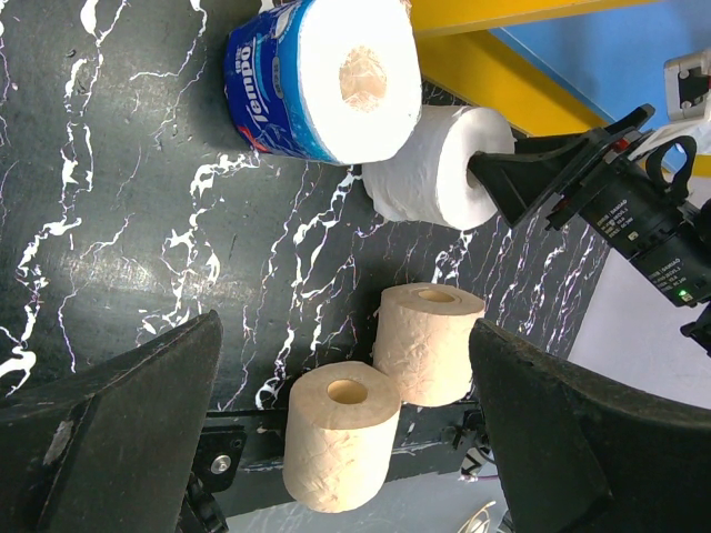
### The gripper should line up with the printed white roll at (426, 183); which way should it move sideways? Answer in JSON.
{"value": "right"}

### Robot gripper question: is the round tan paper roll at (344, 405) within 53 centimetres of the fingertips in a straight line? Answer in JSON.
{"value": true}

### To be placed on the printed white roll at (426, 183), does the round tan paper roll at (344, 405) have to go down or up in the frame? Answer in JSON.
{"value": "up"}

